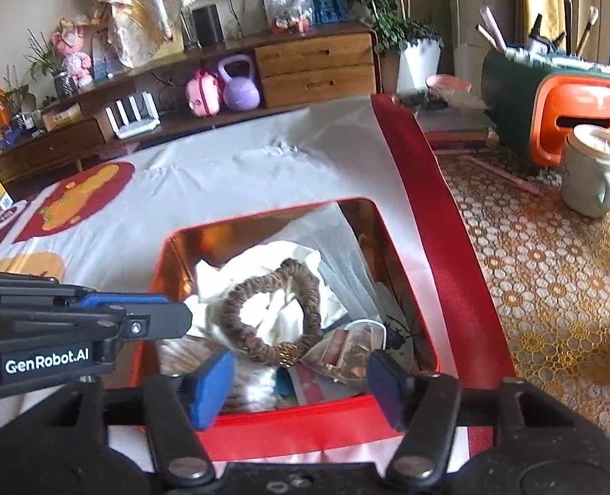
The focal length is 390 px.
Not the pixel distance, the real one: how far is the spot at pixel (78, 18) from the spot at pixel (298, 138)? No need to be exact. 178 cm
What's the distance between the spot at pixel (78, 238) and the spot at pixel (171, 92)? No need to be exact. Around 159 cm.
Which of these is closer to the viewer: the spot at pixel (298, 138) or the spot at pixel (449, 14)? That would be the spot at pixel (298, 138).
What depth does the camera see the spot at pixel (78, 238) at? No need to be exact. Close to 45 cm.
Need depth of the spot at pixel (158, 442) from the camera. No need to be exact. Approximately 6 cm.
Which is further off, the spot at pixel (171, 92) or the spot at pixel (344, 152)? The more distant is the spot at pixel (171, 92).
Looking at this photo, what's the depth of the spot at pixel (78, 18)? No need to be exact. It's 144 cm away.
What is the Euclidean distance between the spot at pixel (449, 14) and the spot at pixel (158, 442)? No need to be exact. ~184 cm
